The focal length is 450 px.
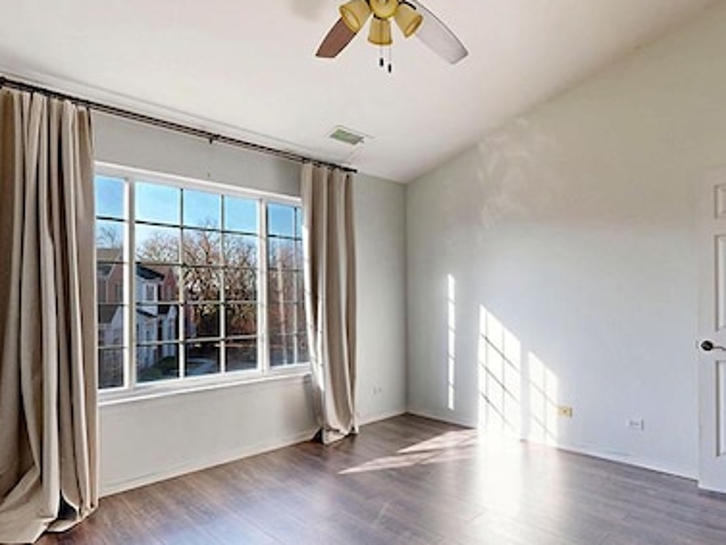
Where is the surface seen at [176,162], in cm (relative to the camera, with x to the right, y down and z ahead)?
(-132, -81, 385)

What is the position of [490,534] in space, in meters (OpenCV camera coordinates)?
(0.72, 1.46, 2.37)

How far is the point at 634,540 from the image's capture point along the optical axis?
83.6 inches

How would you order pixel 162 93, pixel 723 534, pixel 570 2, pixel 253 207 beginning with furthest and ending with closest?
1. pixel 253 207
2. pixel 162 93
3. pixel 570 2
4. pixel 723 534

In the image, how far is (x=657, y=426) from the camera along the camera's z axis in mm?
2958

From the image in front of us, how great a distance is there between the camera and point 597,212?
134 inches

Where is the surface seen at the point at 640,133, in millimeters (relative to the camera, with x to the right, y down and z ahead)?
(2141, -1072, 3170)

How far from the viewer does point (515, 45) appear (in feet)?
10.2

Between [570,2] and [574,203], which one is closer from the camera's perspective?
[570,2]

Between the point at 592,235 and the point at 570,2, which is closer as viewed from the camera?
the point at 570,2

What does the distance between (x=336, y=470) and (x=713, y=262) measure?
3.11 m

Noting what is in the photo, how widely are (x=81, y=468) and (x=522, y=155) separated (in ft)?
13.0

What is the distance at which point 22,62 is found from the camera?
3111mm

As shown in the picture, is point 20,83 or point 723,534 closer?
point 723,534

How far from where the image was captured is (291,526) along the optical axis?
8.94ft

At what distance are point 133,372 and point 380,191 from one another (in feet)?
9.08

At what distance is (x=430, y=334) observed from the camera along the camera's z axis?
15.9 feet

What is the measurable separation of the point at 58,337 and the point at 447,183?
11.0 feet

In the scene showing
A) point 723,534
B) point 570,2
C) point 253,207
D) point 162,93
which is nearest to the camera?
point 723,534

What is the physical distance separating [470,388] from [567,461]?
1.26 meters

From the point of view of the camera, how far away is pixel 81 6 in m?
2.72

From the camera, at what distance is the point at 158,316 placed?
3841 millimetres

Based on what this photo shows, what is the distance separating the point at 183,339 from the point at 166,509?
1.25 meters
